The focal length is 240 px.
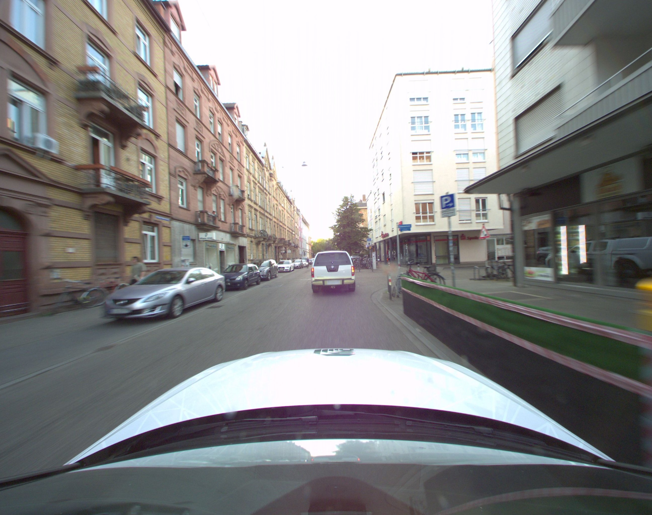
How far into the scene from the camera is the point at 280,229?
47997mm

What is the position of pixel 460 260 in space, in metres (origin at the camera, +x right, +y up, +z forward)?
(13.25, -0.49, 24.79)

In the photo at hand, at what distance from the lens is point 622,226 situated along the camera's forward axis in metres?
8.90

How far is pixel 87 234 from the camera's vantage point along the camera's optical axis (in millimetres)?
9450

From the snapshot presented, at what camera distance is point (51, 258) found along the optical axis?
26.9ft

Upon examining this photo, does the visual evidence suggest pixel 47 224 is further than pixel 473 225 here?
No

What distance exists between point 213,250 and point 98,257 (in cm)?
1023

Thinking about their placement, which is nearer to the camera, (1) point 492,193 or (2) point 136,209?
(1) point 492,193

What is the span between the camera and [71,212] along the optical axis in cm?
889

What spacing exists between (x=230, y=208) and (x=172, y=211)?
8.95 meters

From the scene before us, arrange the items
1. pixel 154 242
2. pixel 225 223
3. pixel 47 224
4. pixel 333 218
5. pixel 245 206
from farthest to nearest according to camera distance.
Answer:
pixel 333 218 > pixel 245 206 > pixel 225 223 > pixel 154 242 > pixel 47 224

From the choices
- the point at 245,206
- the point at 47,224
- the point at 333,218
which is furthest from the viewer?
the point at 333,218

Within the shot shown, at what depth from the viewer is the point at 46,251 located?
8.06 metres

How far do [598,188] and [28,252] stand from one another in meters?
16.7

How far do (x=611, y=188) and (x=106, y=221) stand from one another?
1709 cm

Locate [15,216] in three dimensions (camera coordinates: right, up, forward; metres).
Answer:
(-9.71, 1.21, 7.51)

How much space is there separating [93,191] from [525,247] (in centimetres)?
1614

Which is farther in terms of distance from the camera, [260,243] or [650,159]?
[260,243]

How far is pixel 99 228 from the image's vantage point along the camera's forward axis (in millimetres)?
10148

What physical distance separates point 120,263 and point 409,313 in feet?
40.4

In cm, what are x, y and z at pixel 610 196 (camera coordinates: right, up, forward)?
(692, 145, 602)

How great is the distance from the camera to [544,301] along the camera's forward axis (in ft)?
20.9

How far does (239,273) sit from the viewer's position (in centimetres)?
1360
